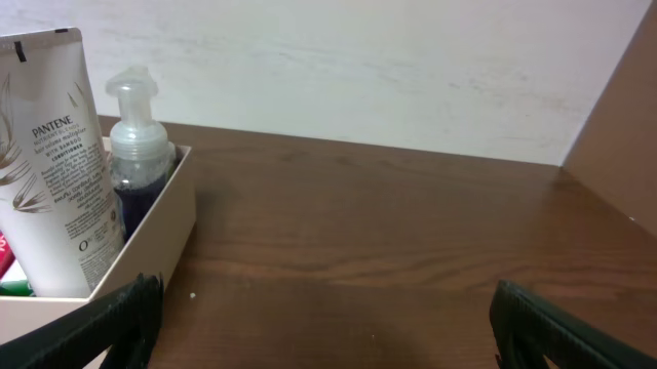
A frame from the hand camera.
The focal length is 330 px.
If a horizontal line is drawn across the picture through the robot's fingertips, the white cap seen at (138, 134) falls above it.
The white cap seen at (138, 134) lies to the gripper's left.
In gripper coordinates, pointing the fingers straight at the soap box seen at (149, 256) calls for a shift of 13 cm to the left and 8 cm down.
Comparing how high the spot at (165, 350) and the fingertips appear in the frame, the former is lower.
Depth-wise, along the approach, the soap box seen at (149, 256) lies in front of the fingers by 13 cm.
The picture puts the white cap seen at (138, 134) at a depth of 25 cm.
